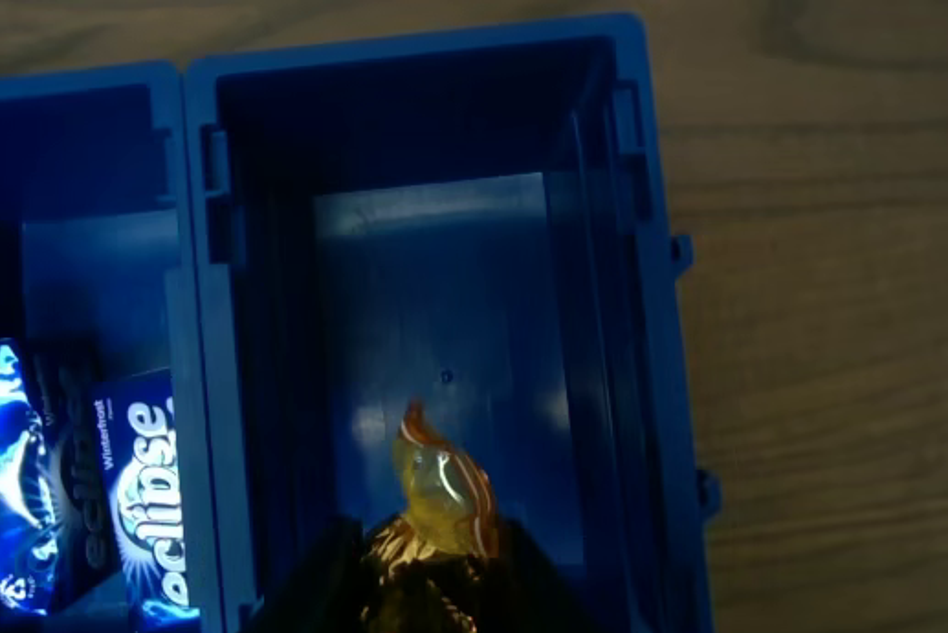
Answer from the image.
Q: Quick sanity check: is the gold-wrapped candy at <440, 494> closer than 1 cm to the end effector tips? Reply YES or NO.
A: NO.
